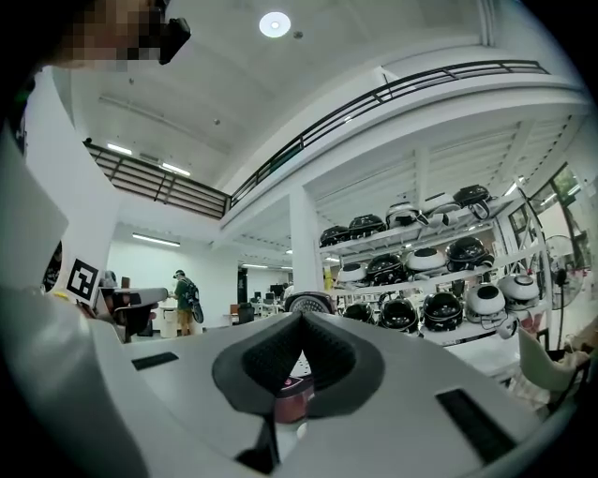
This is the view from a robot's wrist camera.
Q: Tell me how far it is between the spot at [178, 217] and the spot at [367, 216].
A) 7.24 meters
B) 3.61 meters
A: B
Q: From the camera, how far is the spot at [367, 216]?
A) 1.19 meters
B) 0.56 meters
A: A
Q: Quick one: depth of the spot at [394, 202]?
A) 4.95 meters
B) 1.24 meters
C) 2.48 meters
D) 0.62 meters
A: C
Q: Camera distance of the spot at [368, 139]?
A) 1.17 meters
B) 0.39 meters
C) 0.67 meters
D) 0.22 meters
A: A
